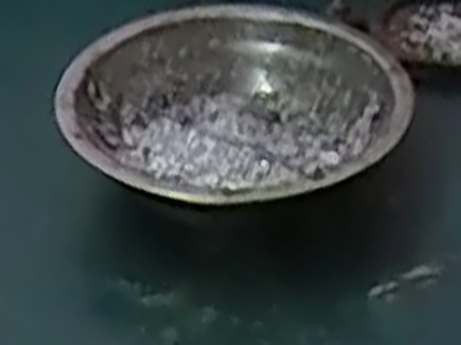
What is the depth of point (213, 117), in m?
0.422
